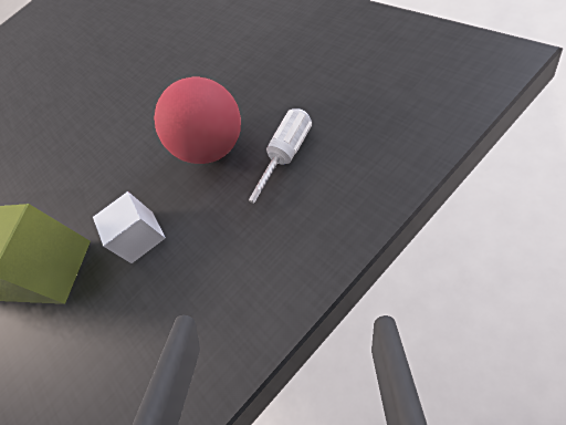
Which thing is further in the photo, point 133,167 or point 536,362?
point 536,362

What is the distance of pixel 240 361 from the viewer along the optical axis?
0.234 m

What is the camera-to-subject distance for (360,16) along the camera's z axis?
362 mm

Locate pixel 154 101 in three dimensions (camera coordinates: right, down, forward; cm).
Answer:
(-13.3, -11.5, 40.1)

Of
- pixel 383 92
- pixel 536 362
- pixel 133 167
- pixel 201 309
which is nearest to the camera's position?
pixel 201 309

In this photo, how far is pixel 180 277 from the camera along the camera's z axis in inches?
11.00

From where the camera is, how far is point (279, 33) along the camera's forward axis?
1.280 feet

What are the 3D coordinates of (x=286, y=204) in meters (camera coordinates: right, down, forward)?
(0.003, -0.006, 0.281)

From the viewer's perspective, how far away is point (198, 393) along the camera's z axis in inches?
9.16

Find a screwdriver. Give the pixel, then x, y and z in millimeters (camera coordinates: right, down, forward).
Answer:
[284, 144], at (1, -50, 285)

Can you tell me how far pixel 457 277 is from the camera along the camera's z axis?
101.0 cm

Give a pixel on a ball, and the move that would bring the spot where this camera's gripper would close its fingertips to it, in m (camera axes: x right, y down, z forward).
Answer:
(197, 120), offset (-0.061, -0.113, 0.125)

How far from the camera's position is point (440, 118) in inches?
10.85

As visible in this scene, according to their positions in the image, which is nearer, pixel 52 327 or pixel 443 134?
pixel 443 134

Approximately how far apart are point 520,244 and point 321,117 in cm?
91.4

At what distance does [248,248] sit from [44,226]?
0.153 meters

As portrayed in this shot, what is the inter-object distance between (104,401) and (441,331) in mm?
887

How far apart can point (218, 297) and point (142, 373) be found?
0.068 meters

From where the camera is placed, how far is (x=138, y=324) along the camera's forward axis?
0.888ft

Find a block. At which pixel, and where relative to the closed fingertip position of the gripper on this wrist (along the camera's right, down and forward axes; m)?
(128,228), offset (-0.110, -0.035, 0.125)
